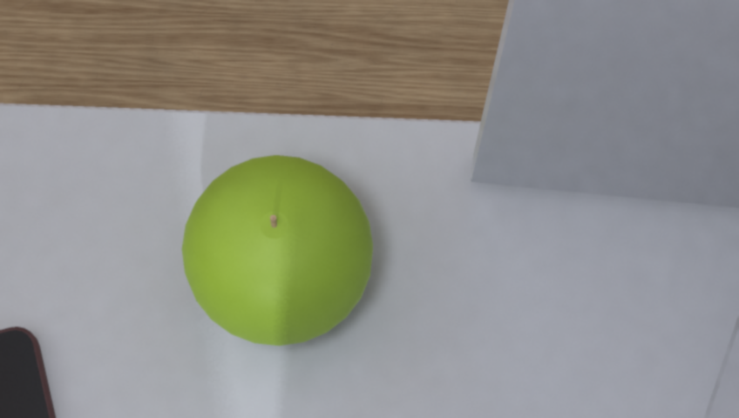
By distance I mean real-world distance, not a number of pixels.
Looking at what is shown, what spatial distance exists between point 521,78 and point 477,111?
0.81 m

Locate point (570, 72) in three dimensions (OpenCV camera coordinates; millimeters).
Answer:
(77, -52, 604)

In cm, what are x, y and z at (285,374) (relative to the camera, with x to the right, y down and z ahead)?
(-3.8, 7.5, 71.3)

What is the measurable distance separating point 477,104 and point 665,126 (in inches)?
30.68

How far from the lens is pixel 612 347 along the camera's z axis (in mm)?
719

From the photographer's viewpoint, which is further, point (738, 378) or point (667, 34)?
point (738, 378)

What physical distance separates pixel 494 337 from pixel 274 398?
10.4 cm

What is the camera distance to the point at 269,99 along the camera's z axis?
1.42 m

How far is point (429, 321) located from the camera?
2.367 ft

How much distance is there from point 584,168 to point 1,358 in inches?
10.84

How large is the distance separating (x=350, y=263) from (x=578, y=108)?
116 millimetres

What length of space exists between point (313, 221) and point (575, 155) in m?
0.12

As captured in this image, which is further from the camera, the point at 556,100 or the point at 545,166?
the point at 545,166

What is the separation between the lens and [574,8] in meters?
0.55

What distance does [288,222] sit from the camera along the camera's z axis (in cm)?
65.4

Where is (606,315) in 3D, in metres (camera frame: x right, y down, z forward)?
(0.109, 0.049, 0.723)

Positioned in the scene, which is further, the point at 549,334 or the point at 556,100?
the point at 549,334

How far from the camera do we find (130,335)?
2.353 feet

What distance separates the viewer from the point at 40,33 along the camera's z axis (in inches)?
56.64

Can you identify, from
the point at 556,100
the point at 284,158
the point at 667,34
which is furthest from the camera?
the point at 284,158

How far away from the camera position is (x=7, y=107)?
0.75 m

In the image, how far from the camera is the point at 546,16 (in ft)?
1.83

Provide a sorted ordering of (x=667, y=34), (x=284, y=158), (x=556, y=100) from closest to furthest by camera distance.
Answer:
1. (x=667, y=34)
2. (x=556, y=100)
3. (x=284, y=158)
